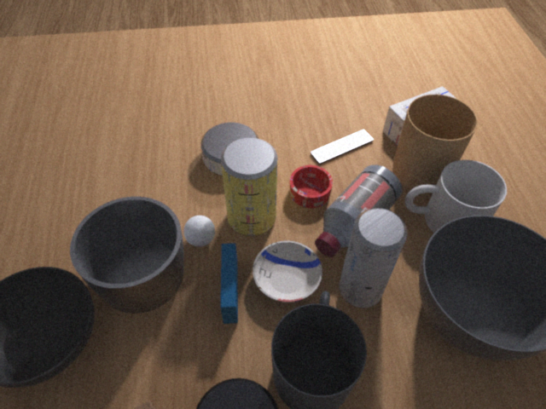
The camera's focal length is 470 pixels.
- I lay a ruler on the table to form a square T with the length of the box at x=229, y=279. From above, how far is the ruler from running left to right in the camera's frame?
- 4°.
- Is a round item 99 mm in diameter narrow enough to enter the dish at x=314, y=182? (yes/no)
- No.
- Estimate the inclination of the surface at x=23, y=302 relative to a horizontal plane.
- 41°.
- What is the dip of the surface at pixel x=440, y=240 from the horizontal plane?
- 80°.
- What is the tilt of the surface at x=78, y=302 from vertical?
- 48°.
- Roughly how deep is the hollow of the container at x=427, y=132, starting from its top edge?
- 103 mm.
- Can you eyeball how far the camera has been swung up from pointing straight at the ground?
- 38°.
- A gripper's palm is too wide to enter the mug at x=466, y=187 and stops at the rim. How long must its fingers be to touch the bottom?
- 72 mm.
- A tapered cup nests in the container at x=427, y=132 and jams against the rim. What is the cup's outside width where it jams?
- 86 mm.
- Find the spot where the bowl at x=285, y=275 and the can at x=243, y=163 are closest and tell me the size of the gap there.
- 29 mm.
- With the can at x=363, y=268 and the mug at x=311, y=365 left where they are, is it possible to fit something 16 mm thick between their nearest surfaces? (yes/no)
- Yes.
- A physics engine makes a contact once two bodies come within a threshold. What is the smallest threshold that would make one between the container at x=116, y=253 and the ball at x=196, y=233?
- 12 mm.
